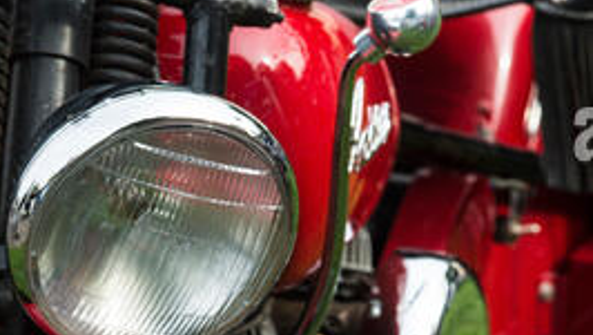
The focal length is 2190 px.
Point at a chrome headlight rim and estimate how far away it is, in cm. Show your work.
Pixel: (101, 132)
Endpoints: (7, 228), (248, 112)
Size in the image = sqrt((248 - 7)^2 + (228 - 112)^2) = 267 px
Actual size: about 16.9 cm
Depth = focal length * actual size / size in the image = 2190 * 16.9 / 267 = 138.6 cm
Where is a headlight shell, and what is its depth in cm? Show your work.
Pixel: (150, 222)
Endpoints: (21, 295), (282, 150)
Size in the image = sqrt((282 - 21)^2 + (295 - 150)^2) = 299 px
Actual size: about 19.5 cm
Depth = focal length * actual size / size in the image = 2190 * 19.5 / 299 = 142.8 cm
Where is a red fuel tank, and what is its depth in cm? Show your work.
Pixel: (306, 108)
Endpoints: (255, 27), (368, 215)
Size in the image = sqrt((368 - 255)^2 + (215 - 27)^2) = 219 px
Actual size: about 17.4 cm
Depth = focal length * actual size / size in the image = 2190 * 17.4 / 219 = 174.0 cm
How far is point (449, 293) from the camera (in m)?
2.02
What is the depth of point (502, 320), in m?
2.54
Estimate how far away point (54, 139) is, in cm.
137.5
